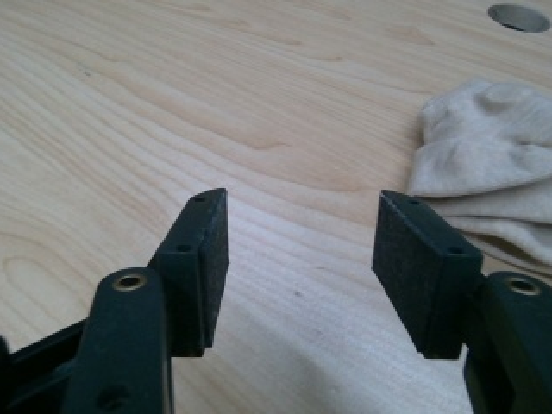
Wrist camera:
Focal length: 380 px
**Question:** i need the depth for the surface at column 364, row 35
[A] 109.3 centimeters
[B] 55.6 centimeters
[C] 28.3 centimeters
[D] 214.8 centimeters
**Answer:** C

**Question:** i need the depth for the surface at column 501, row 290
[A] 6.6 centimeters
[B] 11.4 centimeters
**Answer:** A

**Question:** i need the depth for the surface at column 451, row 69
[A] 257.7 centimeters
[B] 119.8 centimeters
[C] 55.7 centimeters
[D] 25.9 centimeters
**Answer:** D

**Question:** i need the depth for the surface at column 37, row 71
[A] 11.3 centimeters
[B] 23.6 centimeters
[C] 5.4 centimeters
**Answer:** B

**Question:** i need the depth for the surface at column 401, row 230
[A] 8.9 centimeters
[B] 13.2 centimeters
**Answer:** A

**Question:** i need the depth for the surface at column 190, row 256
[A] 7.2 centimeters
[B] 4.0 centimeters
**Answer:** A

